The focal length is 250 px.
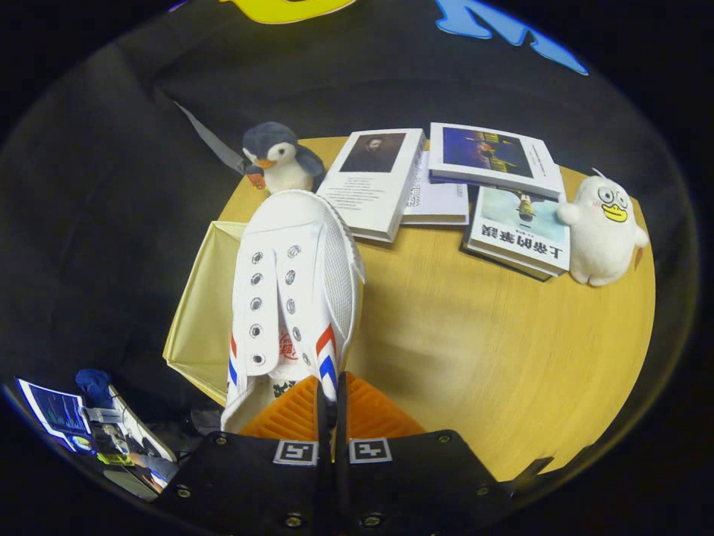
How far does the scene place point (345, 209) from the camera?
39.6 centimetres

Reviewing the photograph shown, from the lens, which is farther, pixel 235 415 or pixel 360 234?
pixel 360 234

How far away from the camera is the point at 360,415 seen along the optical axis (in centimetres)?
8.8

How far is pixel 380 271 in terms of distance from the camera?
417mm

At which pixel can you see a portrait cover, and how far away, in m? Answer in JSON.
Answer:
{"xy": [372, 181], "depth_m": 0.402}

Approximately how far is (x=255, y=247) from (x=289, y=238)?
25 mm

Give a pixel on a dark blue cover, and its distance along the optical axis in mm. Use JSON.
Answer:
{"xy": [492, 158], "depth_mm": 339}

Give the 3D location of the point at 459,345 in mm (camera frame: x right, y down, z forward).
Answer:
(156, 131, 336)

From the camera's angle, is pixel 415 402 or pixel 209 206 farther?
pixel 209 206

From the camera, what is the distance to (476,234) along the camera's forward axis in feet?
1.068

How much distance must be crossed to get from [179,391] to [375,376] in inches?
44.79

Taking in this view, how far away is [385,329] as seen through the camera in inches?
14.78

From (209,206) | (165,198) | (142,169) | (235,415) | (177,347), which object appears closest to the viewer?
(235,415)

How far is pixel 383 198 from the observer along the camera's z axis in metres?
0.376

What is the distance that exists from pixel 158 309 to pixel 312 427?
1014mm

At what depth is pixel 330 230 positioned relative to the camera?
0.438 feet

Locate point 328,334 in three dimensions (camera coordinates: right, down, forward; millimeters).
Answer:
(-14, 37, 118)

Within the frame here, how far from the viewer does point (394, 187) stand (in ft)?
1.235

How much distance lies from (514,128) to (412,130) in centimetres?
24.5
